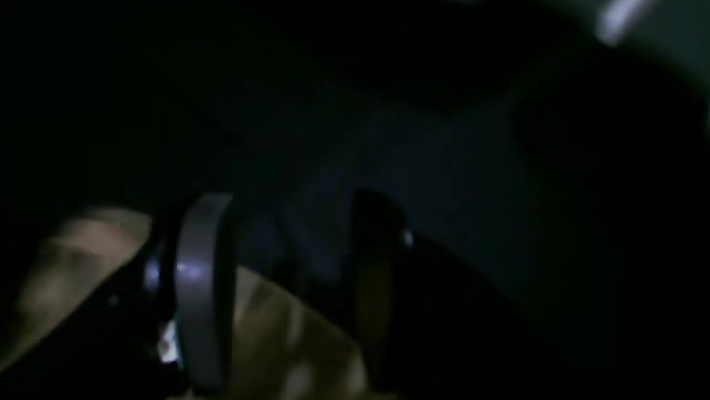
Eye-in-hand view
Compute the depth of point (x=321, y=348) in camera coordinates.
A) 37.5 centimeters
B) 26.2 centimeters
Answer:
B
How far does point (x=338, y=223) lie from the point of view of this shot?
A) 64.0 centimeters
B) 29.9 centimeters
C) 293.8 centimeters
D) 137.2 centimeters
Answer:
B
Compute the depth of point (x=216, y=142) in camera coordinates.
A) 55.7 centimeters
B) 31.0 centimeters
Answer:
B
Could you tell me how far apart point (x=333, y=273) and point (x=187, y=169) really are?
A) 5.6 centimeters
B) 11.7 centimeters
Answer:
B
Which one is deeper in the image, point (x=225, y=141) or point (x=351, y=396)?
A) point (x=225, y=141)
B) point (x=351, y=396)
Answer:
A
Can you estimate how far point (x=216, y=142) is from point (x=225, y=141)?
Answer:
0.6 centimeters.
